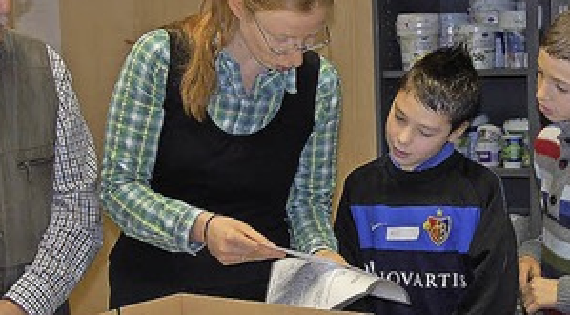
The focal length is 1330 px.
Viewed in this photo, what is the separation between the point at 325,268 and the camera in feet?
7.32

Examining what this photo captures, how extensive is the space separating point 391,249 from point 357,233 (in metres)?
0.09

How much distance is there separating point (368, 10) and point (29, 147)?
1.74 metres

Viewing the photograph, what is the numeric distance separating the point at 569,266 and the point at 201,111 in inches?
30.2

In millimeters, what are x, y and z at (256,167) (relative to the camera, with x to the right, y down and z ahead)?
(-54, 18, 2556)

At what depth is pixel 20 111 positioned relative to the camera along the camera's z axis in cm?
240

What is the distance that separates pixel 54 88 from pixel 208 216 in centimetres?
36

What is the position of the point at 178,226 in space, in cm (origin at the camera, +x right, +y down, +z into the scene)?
(-19, 12, 242)

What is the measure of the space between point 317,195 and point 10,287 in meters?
0.64

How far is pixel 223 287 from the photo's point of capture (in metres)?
2.59

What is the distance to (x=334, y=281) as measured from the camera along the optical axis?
7.16ft

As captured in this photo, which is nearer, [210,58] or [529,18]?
[210,58]

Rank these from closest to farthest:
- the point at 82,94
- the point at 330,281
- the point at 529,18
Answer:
the point at 330,281 < the point at 529,18 < the point at 82,94

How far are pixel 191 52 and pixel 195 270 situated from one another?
0.42 metres

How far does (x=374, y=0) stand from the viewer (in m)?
3.93

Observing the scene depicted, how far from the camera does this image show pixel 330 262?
2216mm

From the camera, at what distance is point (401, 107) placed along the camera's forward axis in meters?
2.60

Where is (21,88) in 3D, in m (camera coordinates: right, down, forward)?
(-0.46, -0.12, 2.42)

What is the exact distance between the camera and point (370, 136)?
3976mm

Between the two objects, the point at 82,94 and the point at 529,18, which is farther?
the point at 82,94

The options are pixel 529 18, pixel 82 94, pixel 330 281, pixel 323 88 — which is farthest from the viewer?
pixel 82 94

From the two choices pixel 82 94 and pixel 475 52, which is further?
pixel 82 94

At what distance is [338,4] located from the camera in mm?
4009
